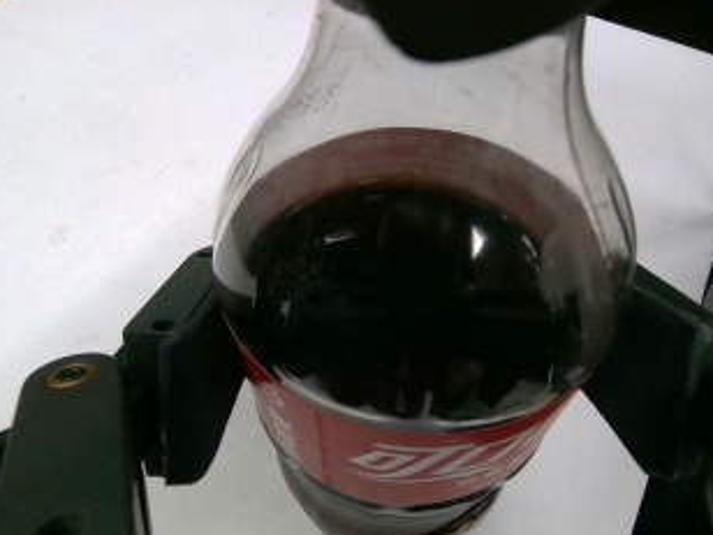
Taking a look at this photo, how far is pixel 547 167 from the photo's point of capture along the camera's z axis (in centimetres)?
6.6

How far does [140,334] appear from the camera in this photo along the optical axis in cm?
7.6

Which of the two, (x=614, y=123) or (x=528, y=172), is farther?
(x=614, y=123)

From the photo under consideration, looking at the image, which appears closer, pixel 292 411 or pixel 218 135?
pixel 292 411

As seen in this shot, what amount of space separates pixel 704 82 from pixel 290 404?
39.2 centimetres

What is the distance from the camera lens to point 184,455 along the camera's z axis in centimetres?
8.0

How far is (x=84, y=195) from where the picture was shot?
0.264 m

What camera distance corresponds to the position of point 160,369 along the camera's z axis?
0.075m

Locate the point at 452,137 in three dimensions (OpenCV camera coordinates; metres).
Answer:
(0.012, -0.017, 0.064)

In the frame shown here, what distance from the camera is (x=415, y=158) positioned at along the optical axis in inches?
2.54

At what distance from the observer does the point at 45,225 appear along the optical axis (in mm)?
251

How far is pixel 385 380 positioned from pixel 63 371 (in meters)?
0.047

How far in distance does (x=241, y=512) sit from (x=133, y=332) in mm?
129

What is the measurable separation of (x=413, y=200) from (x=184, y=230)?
21.0 centimetres

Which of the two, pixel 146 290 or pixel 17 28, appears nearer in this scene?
pixel 146 290

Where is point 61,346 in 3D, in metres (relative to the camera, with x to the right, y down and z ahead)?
(-0.124, 0.033, 0.213)

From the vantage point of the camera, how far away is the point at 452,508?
0.308 ft

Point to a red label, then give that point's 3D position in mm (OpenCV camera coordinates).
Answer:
[438,459], at (13, 30, 77)
